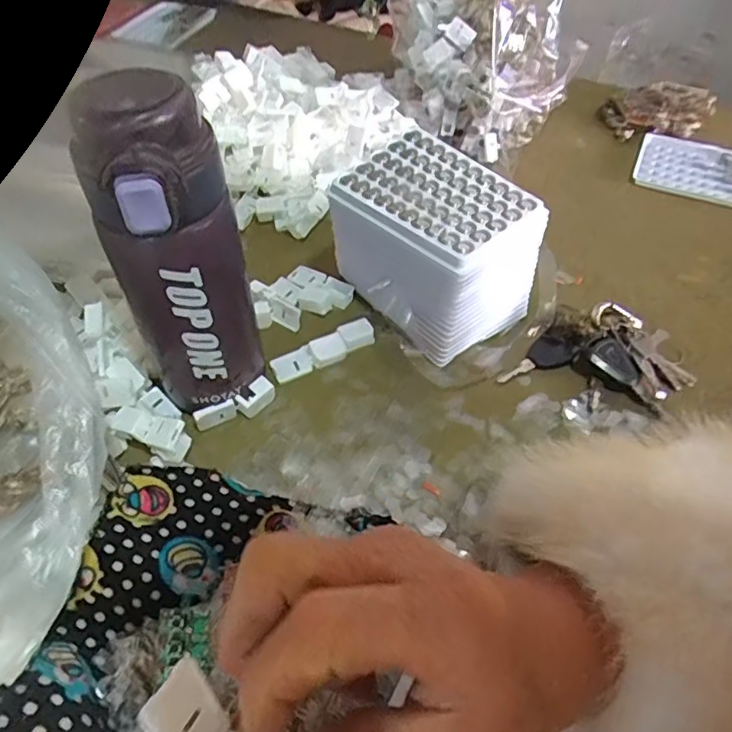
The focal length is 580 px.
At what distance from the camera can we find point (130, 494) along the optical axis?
12.72 inches

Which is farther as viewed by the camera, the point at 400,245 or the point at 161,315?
the point at 400,245

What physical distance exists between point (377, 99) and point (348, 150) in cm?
8.9

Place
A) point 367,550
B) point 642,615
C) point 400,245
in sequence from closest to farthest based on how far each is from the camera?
1. point 367,550
2. point 642,615
3. point 400,245

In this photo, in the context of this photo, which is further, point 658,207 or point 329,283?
point 658,207

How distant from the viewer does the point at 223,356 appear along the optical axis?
0.356 metres

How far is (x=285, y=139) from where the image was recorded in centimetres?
55.0

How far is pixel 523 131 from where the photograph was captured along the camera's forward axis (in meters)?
0.618

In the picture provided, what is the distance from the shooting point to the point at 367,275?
1.423 ft

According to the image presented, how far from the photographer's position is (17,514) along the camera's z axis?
285 mm

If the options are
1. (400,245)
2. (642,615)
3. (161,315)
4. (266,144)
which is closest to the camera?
(642,615)

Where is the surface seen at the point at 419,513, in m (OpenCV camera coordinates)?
(0.032, 0.088, 0.344)

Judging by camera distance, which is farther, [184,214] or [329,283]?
[329,283]

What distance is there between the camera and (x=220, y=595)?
300mm

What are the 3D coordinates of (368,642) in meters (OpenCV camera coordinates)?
(0.001, 0.071, 0.149)

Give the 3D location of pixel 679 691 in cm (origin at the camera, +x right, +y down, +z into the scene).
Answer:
(10.7, 11.1, 19.7)

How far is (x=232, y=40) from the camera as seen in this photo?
3.057ft

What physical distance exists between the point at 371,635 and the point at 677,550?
13.2 centimetres

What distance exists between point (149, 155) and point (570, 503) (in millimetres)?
237

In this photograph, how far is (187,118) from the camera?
26.7 centimetres

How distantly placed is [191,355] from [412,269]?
0.500 feet

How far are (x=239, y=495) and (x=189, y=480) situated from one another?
30 mm

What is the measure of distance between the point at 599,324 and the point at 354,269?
0.612ft
